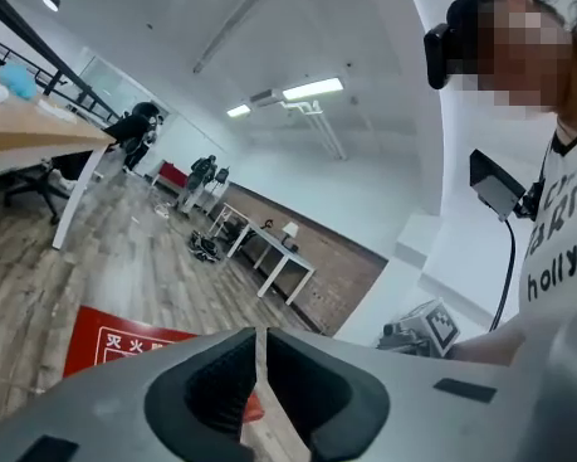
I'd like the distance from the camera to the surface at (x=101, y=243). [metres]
Close to 1.04m.
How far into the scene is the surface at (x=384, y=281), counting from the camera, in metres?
Its depth is about 2.25m.
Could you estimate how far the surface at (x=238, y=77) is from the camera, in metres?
3.73m from the camera.
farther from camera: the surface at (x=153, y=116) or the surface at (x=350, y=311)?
It's the surface at (x=350, y=311).
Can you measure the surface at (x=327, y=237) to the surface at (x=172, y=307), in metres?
Just about 2.58m.
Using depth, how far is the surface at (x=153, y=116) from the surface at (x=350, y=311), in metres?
That's roughly 3.00m.
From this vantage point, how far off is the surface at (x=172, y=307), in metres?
That's 1.11m.
